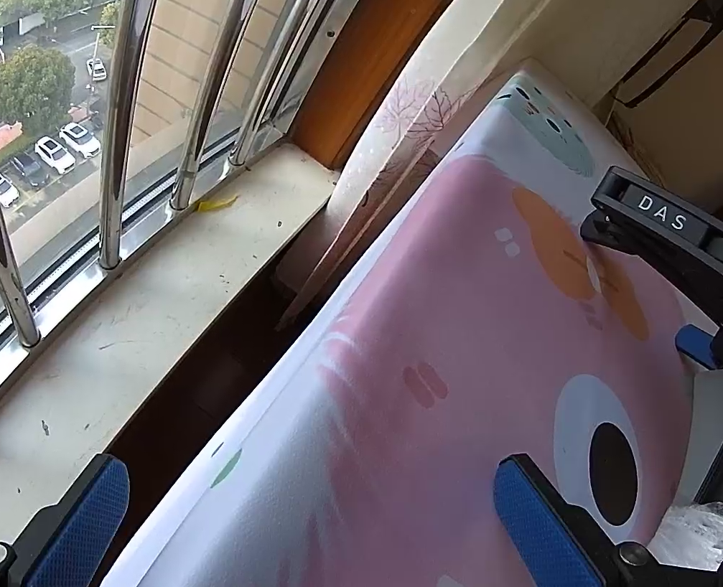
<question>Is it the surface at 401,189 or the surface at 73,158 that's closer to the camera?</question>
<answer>surface at 73,158</answer>
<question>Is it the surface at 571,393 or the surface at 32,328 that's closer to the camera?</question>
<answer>surface at 571,393</answer>
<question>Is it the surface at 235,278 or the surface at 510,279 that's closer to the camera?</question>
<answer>surface at 510,279</answer>
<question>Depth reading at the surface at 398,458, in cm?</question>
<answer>9.7</answer>
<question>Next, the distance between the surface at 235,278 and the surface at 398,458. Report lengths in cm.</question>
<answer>44.9</answer>
